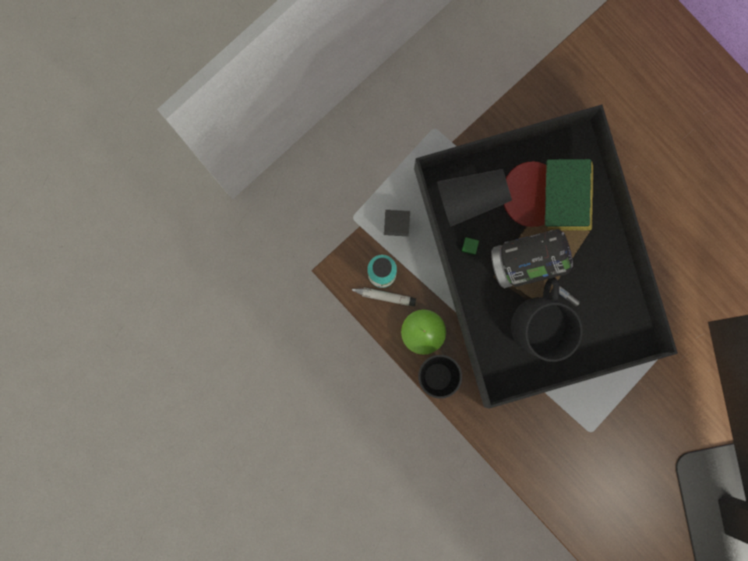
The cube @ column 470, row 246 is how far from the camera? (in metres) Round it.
2.4m.
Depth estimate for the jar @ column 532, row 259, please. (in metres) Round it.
2.3m.
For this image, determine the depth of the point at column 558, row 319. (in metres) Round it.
2.4m.
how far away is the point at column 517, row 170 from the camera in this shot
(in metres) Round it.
2.4m.
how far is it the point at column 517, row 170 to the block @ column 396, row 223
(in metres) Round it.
0.2m.
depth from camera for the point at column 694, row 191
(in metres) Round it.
2.5m.
